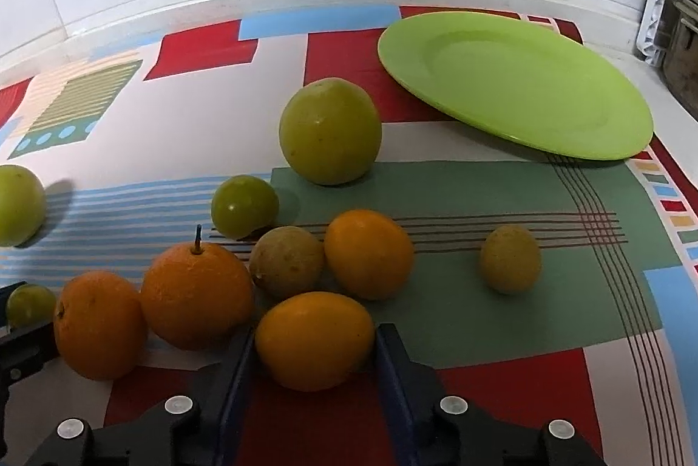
Q1. The larger green fruit at [331, 132] is how far from the camera? I need it in mm. Roughly is fine.
A1. It's 156 millimeters away.

Q2. The small orange fruit at [314, 341] is how far from the camera? I need it in mm. Roughly is fine.
A2. It's 103 millimeters away.

Q3. The light green plate at [516, 83] is how far from the camera? I need it in mm. Roughly is fine.
A3. It's 234 millimeters away.

Q4. How wide is the larger green fruit at [331, 132], so I know how far to open the claw? I need it in mm. Roughly is fine.
A4. 48 millimeters

Q5. Grasp planning: width of the small orange fruit at [314, 341]? I need it in mm. Roughly is fine.
A5. Close to 35 millimeters.

Q6. Calculate the distance from the larger green fruit at [331, 132] to the small orange fruit at [314, 341]. I need it in mm. Roughly is fine.
A6. Close to 91 millimeters.

